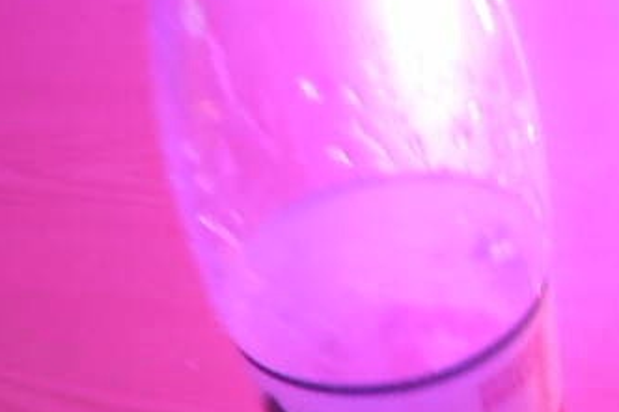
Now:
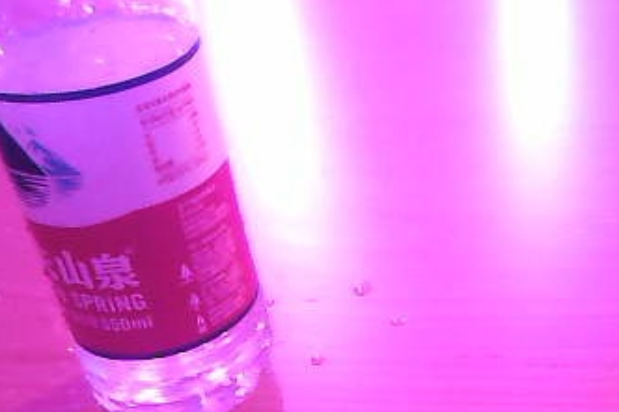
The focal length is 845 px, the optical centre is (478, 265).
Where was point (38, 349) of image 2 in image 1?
out of view
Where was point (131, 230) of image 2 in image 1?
out of view
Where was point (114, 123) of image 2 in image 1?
out of view
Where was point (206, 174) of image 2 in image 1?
out of view
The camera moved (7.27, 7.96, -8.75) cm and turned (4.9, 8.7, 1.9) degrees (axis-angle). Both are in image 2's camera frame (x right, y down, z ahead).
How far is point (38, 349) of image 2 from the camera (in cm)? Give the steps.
In image 1: out of view, so can't triangulate
Depth: about 34.0 cm
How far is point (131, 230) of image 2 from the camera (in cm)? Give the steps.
In image 1: out of view, so can't triangulate
Depth: about 25.2 cm
